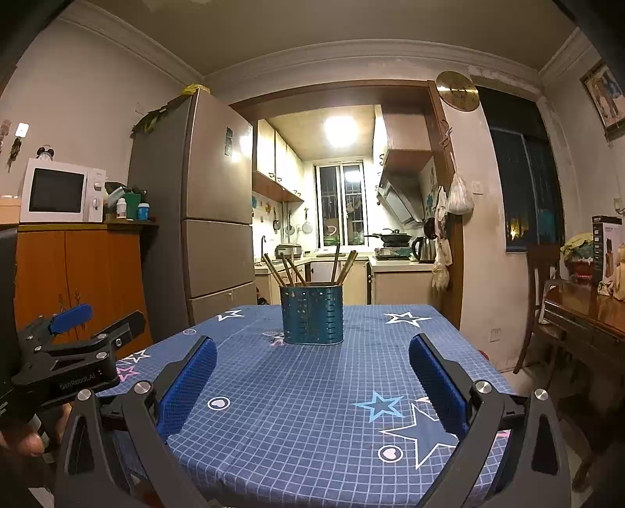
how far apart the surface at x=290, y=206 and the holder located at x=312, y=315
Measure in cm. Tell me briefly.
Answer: Estimated: 330cm.
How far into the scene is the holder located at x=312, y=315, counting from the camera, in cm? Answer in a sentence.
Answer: Its depth is about 54cm.
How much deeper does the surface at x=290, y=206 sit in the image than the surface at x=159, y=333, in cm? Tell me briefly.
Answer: 262cm behind.
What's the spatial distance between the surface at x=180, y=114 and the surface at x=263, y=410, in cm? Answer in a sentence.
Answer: The distance is about 131cm.
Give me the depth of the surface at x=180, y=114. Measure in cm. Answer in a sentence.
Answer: The surface at x=180, y=114 sits about 91cm away.
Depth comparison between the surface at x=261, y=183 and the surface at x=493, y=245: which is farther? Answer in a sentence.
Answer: The surface at x=261, y=183 is further away.
